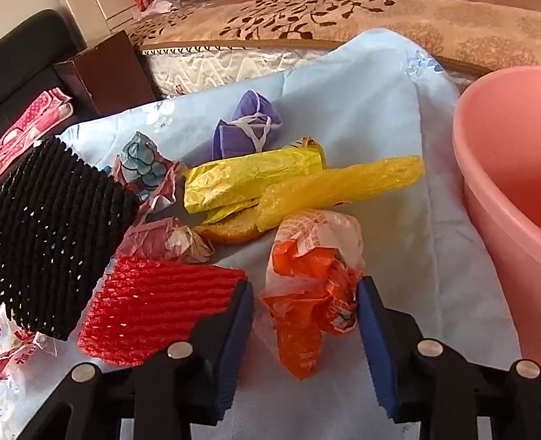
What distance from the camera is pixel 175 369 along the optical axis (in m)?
0.074

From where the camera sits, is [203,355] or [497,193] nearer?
[203,355]

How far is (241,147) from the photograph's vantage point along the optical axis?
24.1 cm

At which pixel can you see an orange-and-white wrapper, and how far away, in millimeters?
(314, 286), 117 millimeters

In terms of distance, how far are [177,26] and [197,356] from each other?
2.989ft

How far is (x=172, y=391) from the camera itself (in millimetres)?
67

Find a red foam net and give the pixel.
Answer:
(157, 313)

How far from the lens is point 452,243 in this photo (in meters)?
0.147

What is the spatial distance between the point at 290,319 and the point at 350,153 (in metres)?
0.145

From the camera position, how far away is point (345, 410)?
119mm

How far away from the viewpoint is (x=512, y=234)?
11.5 centimetres

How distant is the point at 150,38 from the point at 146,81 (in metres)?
0.134

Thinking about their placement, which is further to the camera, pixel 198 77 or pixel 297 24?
pixel 198 77

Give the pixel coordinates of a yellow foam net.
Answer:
(341,183)

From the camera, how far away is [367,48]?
0.296m

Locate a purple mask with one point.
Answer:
(246, 132)

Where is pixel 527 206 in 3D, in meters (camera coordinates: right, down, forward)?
(0.256, -0.011, 0.262)

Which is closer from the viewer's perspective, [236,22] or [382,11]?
[382,11]

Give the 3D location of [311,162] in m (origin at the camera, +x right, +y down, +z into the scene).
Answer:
(0.022, -0.030, 0.174)

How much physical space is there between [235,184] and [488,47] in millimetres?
341

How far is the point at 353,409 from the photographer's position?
0.118 metres
